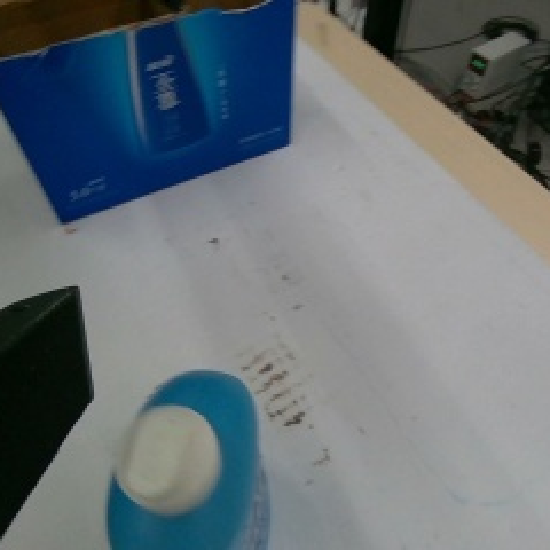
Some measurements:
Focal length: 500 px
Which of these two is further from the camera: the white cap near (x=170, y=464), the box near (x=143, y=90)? the box
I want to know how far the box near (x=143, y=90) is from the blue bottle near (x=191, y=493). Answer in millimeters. 341 millimeters
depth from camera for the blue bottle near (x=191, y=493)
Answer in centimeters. 14.9 centimeters
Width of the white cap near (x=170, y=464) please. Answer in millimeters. 31 millimeters
